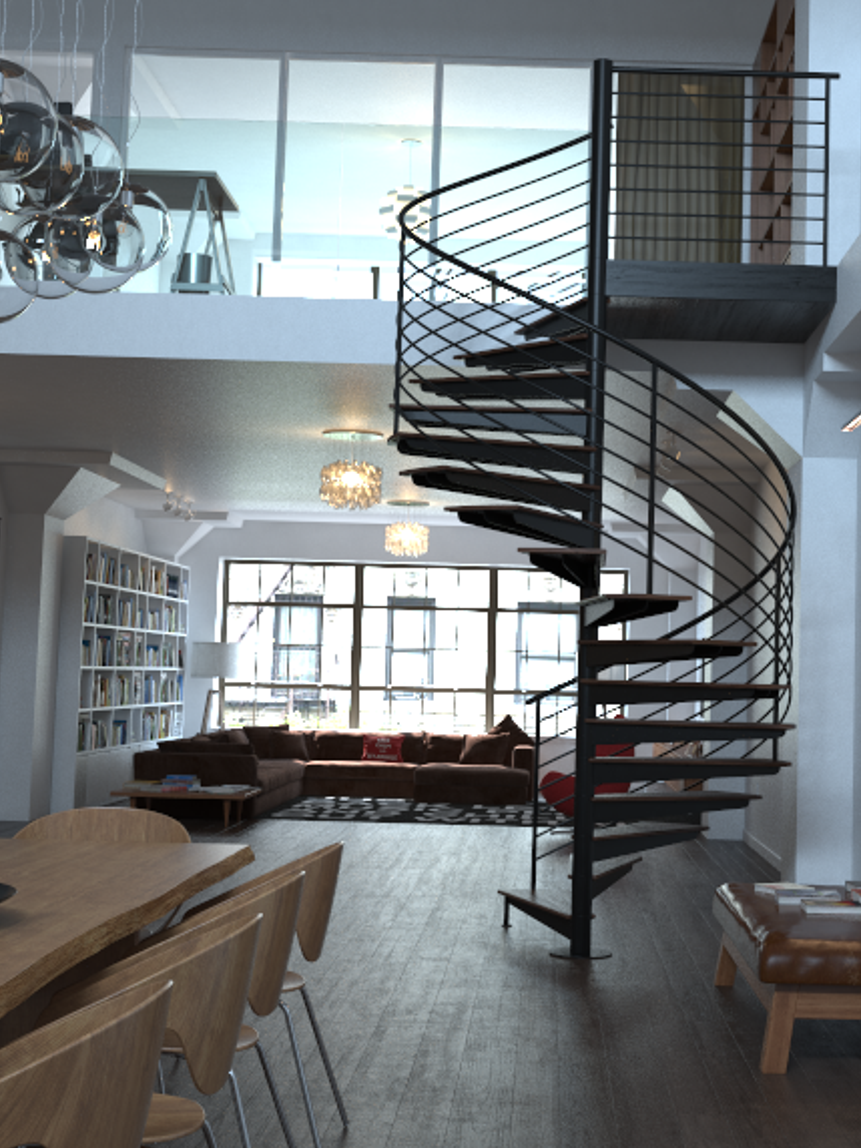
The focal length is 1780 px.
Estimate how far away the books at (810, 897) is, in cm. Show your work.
Endpoints: (776, 896), (844, 895)
Actual size ≈ 26.6 cm
Apparent size = √((844 - 776)² + (896 - 895)²) = 68 px
Depth = focal length · actual size / apparent size = 1780 · 26.6 / 68 = 696.3 cm
